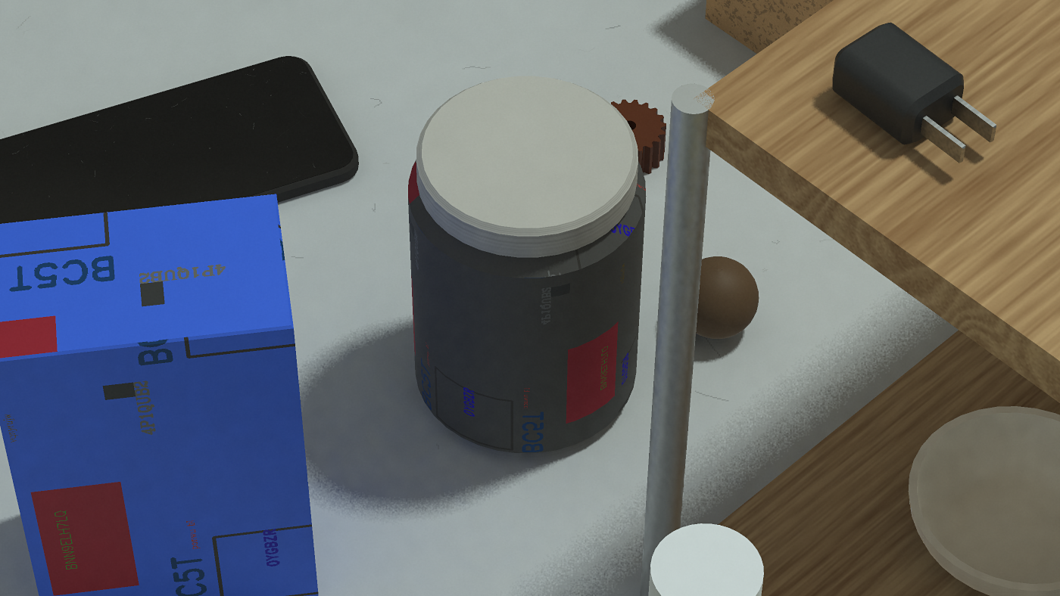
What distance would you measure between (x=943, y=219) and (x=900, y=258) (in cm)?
1.7

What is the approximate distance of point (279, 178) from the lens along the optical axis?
1121mm

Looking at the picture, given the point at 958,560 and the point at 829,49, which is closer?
the point at 829,49

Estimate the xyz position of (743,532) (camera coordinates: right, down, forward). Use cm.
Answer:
(7.8, 8.5, 99.7)

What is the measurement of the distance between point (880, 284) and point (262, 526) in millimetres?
287

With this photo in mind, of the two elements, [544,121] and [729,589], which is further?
[544,121]

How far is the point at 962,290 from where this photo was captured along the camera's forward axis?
755mm

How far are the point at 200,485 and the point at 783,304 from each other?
27.3 centimetres

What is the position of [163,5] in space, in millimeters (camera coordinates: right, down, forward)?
(-161, -128, 1200)

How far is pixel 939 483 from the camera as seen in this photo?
3.271 feet

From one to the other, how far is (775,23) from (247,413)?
357mm

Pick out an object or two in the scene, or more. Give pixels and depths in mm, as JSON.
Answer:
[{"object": "jar", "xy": [526, 263], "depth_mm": 956}, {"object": "ball", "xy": [725, 298], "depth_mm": 1054}]

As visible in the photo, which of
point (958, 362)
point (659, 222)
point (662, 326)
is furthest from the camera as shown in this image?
point (659, 222)

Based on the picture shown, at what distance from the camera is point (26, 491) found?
917 mm

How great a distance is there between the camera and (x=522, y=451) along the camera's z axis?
3.383ft

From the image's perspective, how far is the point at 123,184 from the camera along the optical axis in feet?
3.669

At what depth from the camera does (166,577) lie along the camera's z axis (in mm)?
966

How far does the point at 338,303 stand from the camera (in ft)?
3.569
